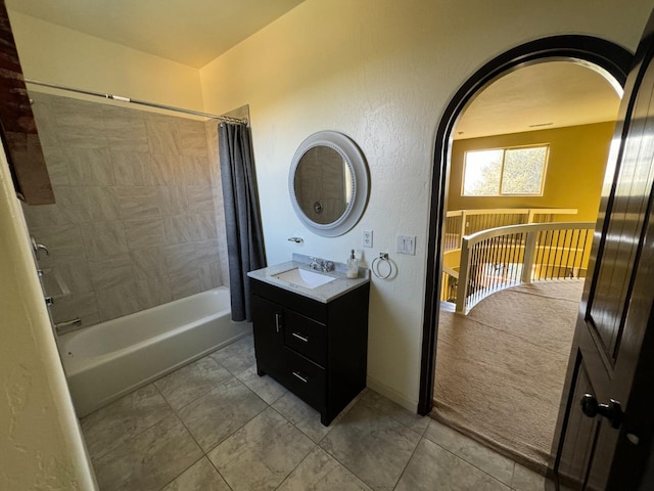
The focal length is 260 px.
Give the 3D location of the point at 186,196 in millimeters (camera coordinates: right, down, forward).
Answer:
(-1454, -502, 2719)

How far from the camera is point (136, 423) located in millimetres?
1713

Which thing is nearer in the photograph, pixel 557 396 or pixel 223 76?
pixel 557 396

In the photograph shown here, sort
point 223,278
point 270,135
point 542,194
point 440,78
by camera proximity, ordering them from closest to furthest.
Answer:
point 440,78 < point 270,135 < point 223,278 < point 542,194

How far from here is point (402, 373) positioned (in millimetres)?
1789

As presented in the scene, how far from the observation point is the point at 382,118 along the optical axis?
1.57 metres

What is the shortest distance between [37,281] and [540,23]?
5.99 feet

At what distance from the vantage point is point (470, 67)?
1266 millimetres

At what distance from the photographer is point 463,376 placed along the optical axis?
2062mm

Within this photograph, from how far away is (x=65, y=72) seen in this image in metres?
1.99

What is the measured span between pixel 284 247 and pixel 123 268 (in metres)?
1.49

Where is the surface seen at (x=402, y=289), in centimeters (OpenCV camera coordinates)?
(48, 28, 168)

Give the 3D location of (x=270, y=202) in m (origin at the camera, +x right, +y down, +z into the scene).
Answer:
(-0.51, -0.39, 2.38)

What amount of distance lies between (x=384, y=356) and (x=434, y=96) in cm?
164

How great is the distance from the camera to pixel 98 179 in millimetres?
2188

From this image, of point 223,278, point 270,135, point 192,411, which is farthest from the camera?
point 223,278

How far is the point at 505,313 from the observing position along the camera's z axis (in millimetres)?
3021

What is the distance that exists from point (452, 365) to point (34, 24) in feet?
13.2

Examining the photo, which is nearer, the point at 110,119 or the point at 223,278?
the point at 110,119

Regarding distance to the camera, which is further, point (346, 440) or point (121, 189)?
point (121, 189)

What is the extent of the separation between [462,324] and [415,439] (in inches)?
61.5

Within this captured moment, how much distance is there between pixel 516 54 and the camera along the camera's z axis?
1155mm

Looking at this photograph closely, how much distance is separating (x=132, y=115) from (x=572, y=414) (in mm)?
3488
